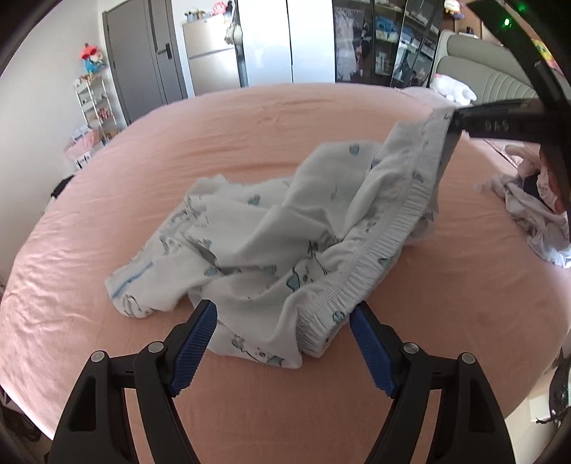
How far is the spot at 357,295 from me, looking through this camera? (in meters) Round it. Answer in JSON. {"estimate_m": 0.10}
Could you estimate how far the spot at 247,324 is from the camera? (in meters) Round it. Answer in JSON. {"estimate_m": 0.13}
what depth is the spot at 120,142 at
(in meters) Round it. Answer in JSON. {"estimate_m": 0.56}
What is the true 3D distance from the spot at 326,66 to the pink bed sheet at 214,143? (in meters) Round it. Answer in JSON. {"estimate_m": 1.68}
Figure out whether the pink bed sheet at 214,143 or the gathered elastic waistband at 396,221 is nearer the camera. Answer in JSON. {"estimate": "gathered elastic waistband"}
Find the distance between the spot at 393,214 and the camera. (in meters) Round it. Answer in JSON. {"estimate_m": 0.11}
how far between the gathered elastic waistband at 396,221 and the spot at 120,142
(in meters) Round it. Answer in JSON. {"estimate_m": 0.85}
